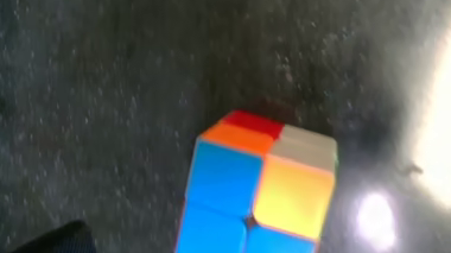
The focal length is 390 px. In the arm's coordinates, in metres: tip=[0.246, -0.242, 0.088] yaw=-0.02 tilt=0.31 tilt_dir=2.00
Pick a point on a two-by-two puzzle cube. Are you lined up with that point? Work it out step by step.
Two-by-two puzzle cube: at (262, 171)
Where the gripper would land: (297, 175)
Offset right in the image ≈ -0.012 m
Offset up in the image ≈ 0.001 m
Image right, in the arm's axes = (cos(yaw), sin(yaw)) = (cos(-0.02), sin(-0.02)) = (1.000, -0.020)
Image up, in the arm's axes = (-sin(yaw), cos(yaw)) = (0.020, 1.000)
Move = offset right * image right + offset up * image up = -0.012 * (1.000, -0.020) + 0.001 * (0.020, 1.000) = (-0.012, 0.001) m
New position = tip + move = (0.246, -0.242) + (-0.012, 0.001) = (0.234, -0.241) m
Distance to move = sqrt((-0.012)^2 + 0.001^2) = 0.012 m
Lined up (within 0.02 m)? 0.012 < 0.02, so yes
